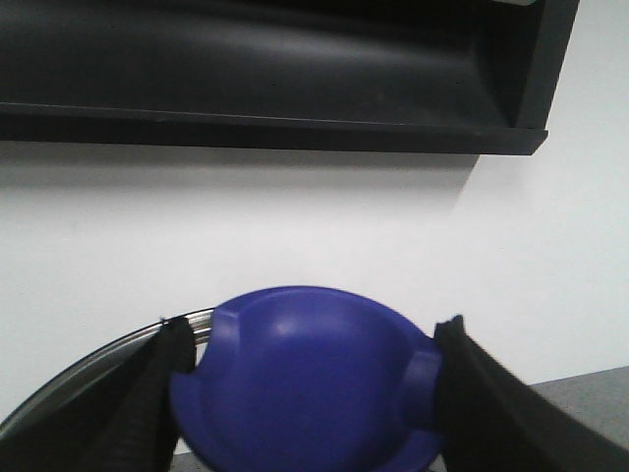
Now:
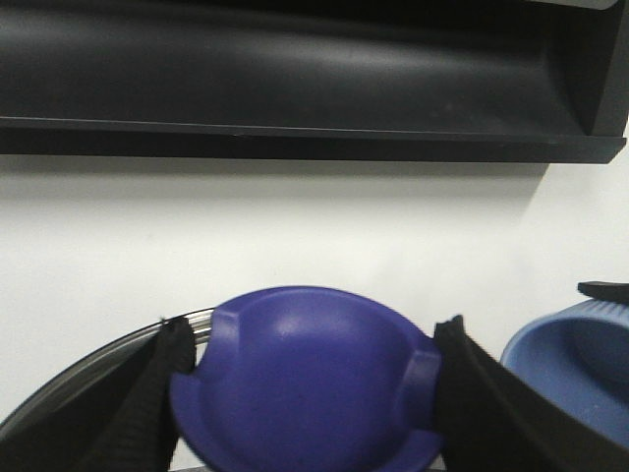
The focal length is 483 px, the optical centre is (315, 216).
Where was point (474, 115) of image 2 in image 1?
[404, 106]
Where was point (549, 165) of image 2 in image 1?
[479, 156]
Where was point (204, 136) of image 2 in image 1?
[124, 121]
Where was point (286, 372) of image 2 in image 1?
moved
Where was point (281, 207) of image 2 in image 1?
[213, 198]
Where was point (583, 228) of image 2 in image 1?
[511, 217]
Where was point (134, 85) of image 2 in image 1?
[47, 66]
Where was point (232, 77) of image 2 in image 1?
[156, 60]
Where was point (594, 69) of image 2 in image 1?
[517, 62]
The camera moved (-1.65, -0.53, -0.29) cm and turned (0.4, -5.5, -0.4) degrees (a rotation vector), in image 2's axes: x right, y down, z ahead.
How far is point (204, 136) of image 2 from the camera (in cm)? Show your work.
Same point in image 1: (124, 121)
Lens distortion: small
Without the rotation = (124, 121) rotated by (-0.4, 5.5, 0.4) degrees = (177, 126)
Parallax in x = 177 − 204 = -27 px
Pixels from centre = 177 − 315 = -138 px
Depth = (focal length × move right − pixels from centre × move ahead) ÷ parallax = (483 × (-1.65) − (-138) × (-0.29)) ÷ (-27) = (-796.95 − 40.02) ÷ (-27) = -836.97 ÷ (-27) = 31.0 cm
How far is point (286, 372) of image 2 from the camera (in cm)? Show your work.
Same point in image 1: it moved, so can't triangulate
Depth ≈ 11.5 cm
